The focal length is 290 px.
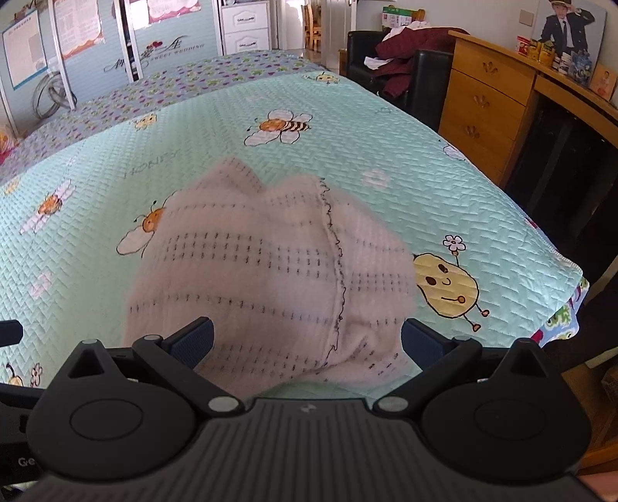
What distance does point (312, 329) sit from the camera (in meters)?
0.220

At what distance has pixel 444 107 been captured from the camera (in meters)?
1.105

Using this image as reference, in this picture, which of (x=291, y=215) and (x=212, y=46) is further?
(x=212, y=46)

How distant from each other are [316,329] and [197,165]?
15.97 inches

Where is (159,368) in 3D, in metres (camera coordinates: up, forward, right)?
(-0.032, 0.066, -0.041)

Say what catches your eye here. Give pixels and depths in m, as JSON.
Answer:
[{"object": "cloth", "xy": [270, 270], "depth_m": 0.221}, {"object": "bed", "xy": [386, 127], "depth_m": 0.549}]

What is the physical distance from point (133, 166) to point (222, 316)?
50.2cm

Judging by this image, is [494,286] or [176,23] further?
[176,23]

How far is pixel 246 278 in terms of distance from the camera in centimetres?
21.2

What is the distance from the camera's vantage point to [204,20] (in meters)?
1.584

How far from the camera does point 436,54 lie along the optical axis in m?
0.932

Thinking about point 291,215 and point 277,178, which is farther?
point 277,178

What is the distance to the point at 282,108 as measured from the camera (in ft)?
2.103

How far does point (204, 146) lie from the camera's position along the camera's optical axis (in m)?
0.534

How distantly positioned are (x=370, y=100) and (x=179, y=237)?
0.644m

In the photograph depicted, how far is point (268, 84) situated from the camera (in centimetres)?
78.9

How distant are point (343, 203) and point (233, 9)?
92.69 inches

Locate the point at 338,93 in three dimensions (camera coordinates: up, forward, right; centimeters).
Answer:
(43.4, 70.2, 7.5)
